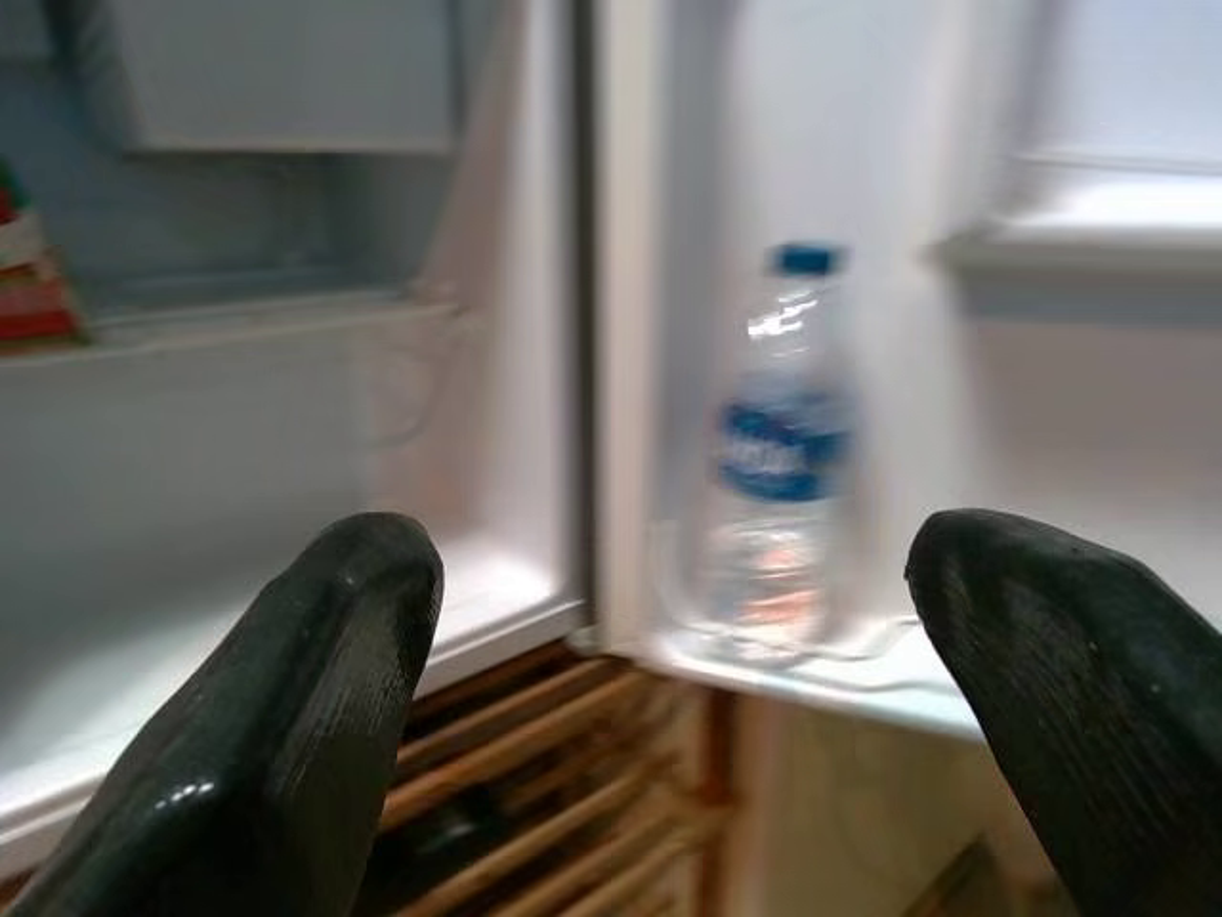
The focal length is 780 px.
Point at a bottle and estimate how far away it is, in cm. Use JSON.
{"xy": [783, 419], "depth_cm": 36.3}
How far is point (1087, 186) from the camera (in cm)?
33.6
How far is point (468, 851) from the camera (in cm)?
56.5
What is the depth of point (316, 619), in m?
0.068
